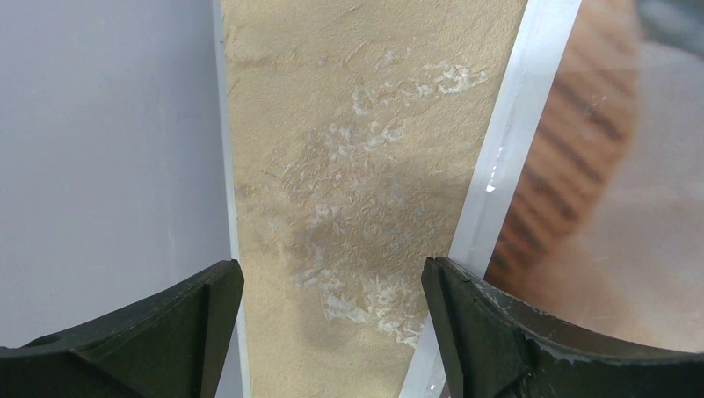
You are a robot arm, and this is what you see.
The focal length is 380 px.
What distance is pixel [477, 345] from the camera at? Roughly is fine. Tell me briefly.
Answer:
Approximately 4 in.
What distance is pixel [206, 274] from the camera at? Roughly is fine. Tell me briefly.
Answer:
Approximately 5 in.
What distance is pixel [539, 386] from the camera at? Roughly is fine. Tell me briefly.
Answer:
Approximately 3 in.
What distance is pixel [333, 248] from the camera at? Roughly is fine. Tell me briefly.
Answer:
Approximately 7 in.
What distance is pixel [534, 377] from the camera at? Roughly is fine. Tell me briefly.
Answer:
Approximately 3 in.
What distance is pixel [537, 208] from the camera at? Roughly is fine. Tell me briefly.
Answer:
Approximately 5 in.
